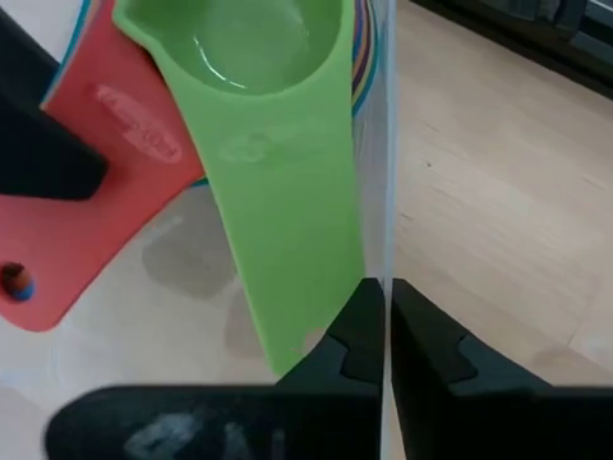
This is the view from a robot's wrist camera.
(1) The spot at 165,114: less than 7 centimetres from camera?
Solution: no
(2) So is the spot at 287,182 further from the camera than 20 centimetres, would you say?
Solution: no
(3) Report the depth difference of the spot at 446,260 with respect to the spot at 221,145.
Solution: 6.8 centimetres
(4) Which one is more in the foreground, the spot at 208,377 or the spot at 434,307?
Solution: the spot at 434,307
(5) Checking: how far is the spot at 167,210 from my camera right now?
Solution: 18.6 centimetres
